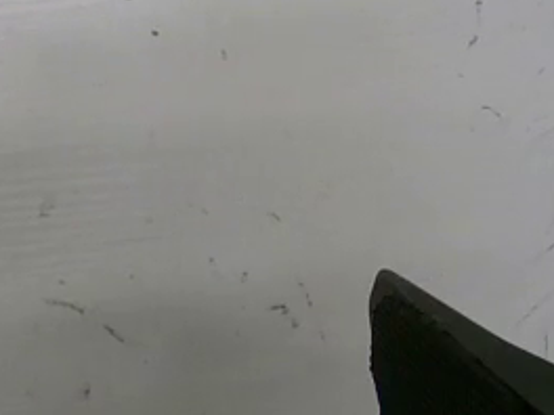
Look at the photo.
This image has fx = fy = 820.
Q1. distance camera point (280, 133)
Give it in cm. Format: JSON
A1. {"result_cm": 32.2}

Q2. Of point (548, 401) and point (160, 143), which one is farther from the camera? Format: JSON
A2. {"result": "point (160, 143)"}

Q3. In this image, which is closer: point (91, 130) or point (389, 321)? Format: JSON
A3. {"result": "point (389, 321)"}

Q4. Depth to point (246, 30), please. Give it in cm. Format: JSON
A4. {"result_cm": 31.2}

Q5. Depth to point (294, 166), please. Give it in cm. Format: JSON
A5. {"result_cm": 32.6}

